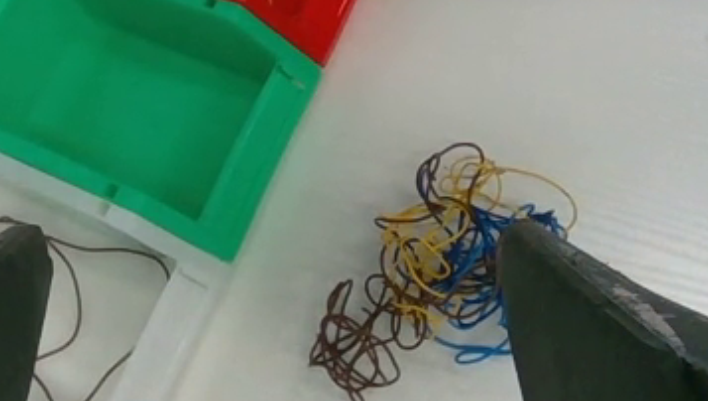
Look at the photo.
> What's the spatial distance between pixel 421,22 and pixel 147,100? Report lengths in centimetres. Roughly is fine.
Just about 17cm.
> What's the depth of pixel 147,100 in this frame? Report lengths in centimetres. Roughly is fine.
I'd say 52cm.
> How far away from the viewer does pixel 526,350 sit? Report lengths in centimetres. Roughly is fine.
14cm or so.
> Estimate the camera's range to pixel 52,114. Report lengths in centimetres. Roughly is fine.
It's about 52cm away.
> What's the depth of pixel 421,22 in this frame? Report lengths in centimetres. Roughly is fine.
Approximately 51cm.
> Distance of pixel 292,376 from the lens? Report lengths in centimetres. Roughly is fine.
Its depth is about 46cm.
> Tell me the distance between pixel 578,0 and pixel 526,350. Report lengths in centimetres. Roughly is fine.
Around 41cm, point to point.
